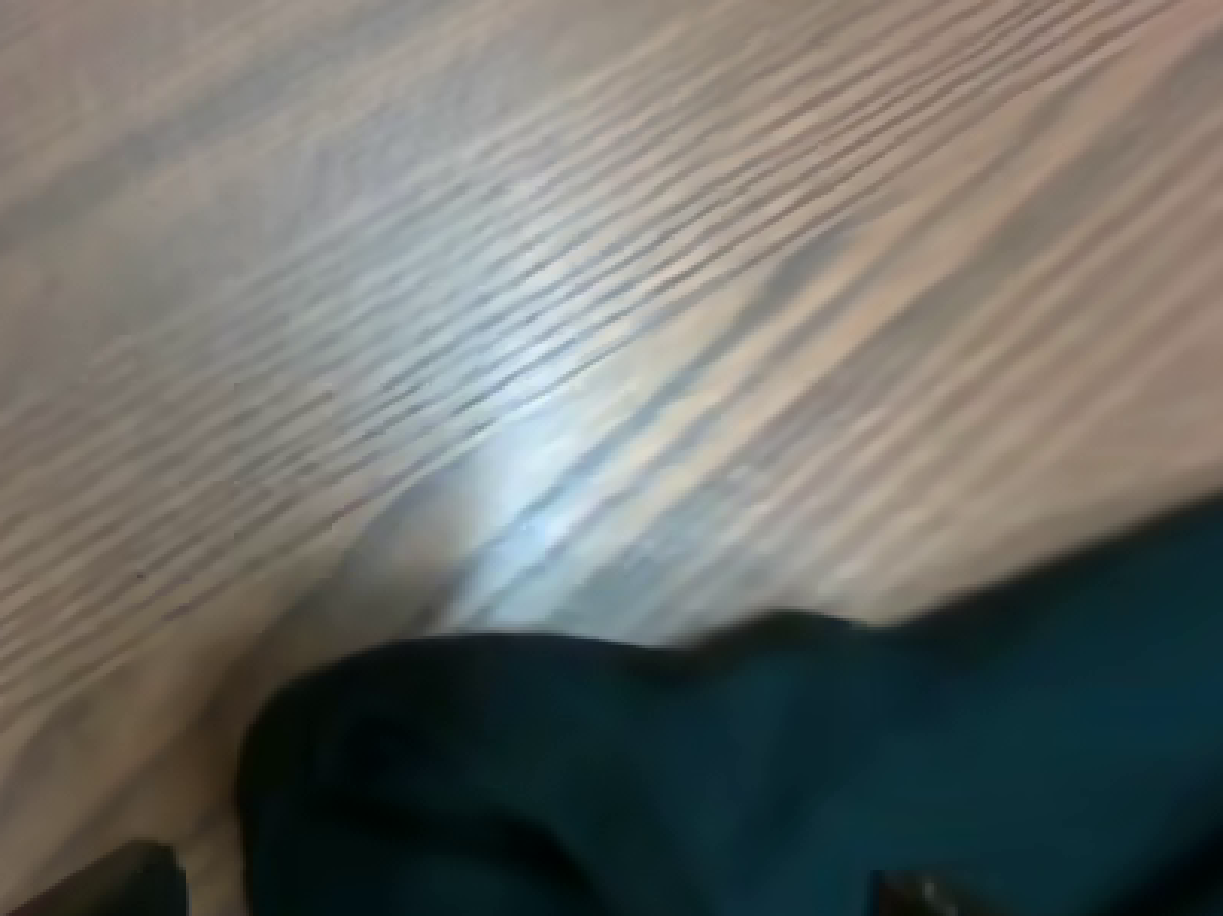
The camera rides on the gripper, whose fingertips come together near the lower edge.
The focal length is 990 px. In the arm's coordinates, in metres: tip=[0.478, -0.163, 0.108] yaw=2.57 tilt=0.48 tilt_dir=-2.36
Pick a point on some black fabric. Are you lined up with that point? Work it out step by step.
Black fabric: pixel (576, 829)
Going straight down, the gripper lands at: (470, 727)
Gap right in the picture ~ 0.020 m
Gap up in the picture ~ -0.019 m
Picture right, in the arm's axes = (cos(yaw), sin(yaw)) = (cos(2.57), sin(2.57)) = (-0.841, 0.541)
Picture up, in the arm's axes = (-sin(yaw), cos(yaw)) = (-0.541, -0.841)
Move = gap right * picture right + gap up * picture up = 0.020 * (-0.841, 0.541) + (-0.019) * (-0.541, -0.841) = (-0.007, 0.027) m
Goal = tip + move = (0.478, -0.163) + (-0.007, 0.027) = (0.471, -0.136) m
Distance to move = sqrt((-0.007)**2 + 0.027**2) = 0.028 m
Lined up (within 0.02 m)? 0.028 >= 0.02, so no
